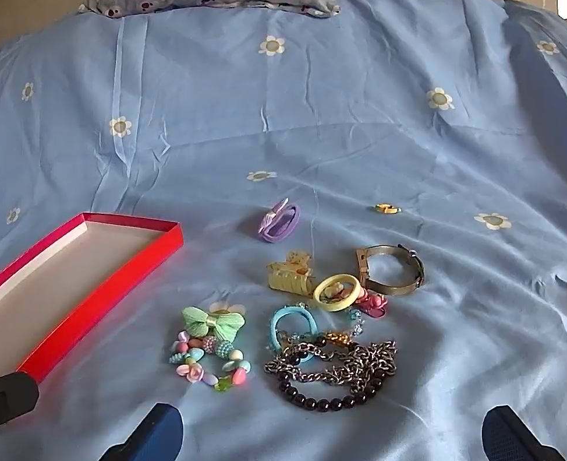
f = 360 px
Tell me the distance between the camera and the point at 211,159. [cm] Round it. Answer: 61 centimeters
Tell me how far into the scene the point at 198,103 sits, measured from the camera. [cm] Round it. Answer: 64 centimeters
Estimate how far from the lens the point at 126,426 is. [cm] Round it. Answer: 18 centimeters
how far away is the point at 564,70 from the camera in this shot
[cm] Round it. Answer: 48 centimeters
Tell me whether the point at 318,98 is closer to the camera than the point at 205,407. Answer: no
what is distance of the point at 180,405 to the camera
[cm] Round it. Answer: 19 centimeters
